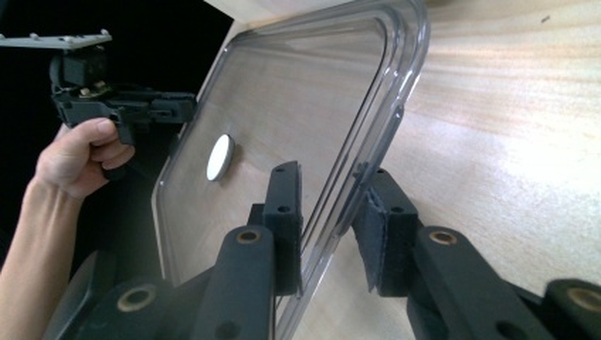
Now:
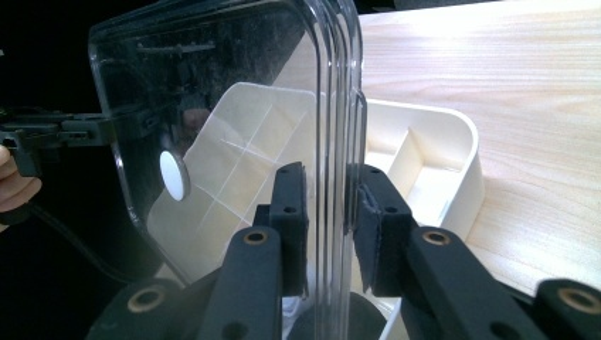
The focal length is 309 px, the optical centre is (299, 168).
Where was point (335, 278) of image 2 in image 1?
moved
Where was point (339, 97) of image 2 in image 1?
moved
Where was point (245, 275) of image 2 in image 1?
on the gripper
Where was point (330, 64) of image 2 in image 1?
moved
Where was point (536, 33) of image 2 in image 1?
out of view
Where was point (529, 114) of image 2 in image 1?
out of view
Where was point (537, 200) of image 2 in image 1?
out of view
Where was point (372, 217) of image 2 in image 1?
on the gripper
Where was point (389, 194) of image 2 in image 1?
on the gripper
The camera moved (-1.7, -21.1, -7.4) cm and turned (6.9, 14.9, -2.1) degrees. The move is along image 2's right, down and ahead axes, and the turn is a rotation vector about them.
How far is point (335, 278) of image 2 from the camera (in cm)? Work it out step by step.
Match in image 1: it moved, so can't triangulate
Depth by eye ~ 9.7 cm
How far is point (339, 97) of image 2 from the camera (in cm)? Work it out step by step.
Match in image 1: it moved, so can't triangulate
Depth by eye ~ 8.3 cm
